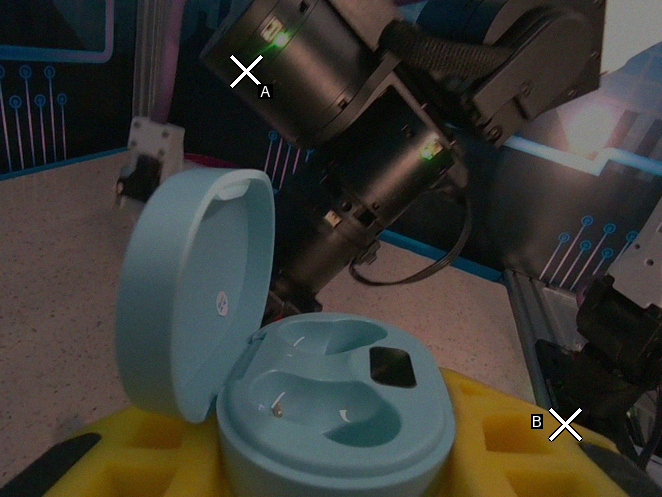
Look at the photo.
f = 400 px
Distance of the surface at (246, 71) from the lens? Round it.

16 centimeters

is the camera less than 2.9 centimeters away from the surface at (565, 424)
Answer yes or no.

no

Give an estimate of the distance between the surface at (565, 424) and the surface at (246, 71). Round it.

15 centimeters

